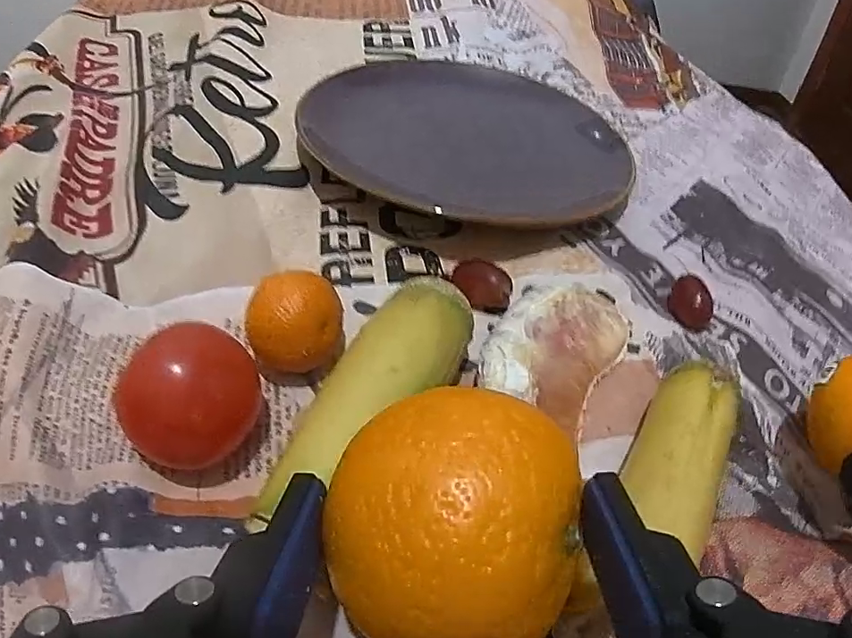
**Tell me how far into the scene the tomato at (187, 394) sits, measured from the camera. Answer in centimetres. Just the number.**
15.1

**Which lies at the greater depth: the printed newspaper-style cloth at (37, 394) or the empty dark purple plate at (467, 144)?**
empty dark purple plate

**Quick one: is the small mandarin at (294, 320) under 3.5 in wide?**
Yep.

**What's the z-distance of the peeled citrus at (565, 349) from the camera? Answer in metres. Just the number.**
0.206

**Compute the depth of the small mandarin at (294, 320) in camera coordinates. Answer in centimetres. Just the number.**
18.5

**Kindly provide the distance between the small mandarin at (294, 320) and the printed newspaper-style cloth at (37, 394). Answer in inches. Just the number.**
4.2

